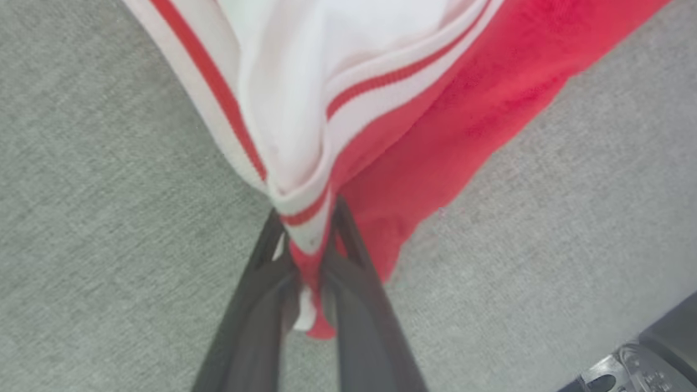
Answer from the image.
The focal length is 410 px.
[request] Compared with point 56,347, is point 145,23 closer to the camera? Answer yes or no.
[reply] yes
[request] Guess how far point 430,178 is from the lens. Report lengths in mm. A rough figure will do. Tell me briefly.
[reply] 126 millimetres or so.
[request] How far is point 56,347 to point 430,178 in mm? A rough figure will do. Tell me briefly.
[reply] Around 132 millimetres.
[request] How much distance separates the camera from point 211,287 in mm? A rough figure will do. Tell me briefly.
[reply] Looks like 131 millimetres.
